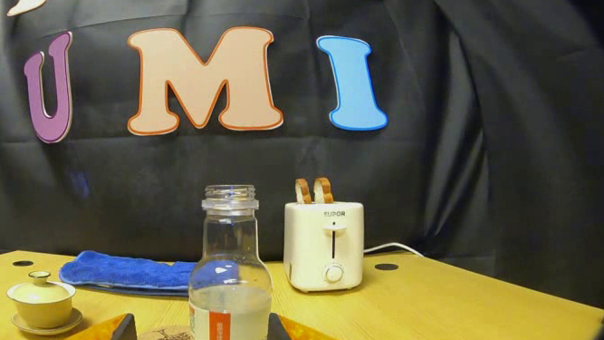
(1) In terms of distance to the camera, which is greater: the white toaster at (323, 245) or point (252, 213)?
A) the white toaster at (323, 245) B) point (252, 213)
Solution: A)
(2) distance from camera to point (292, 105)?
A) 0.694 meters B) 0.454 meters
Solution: A)
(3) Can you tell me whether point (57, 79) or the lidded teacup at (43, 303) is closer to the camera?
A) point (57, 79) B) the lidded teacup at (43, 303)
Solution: B)
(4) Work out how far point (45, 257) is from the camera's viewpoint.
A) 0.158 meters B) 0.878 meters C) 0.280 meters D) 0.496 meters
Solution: D)
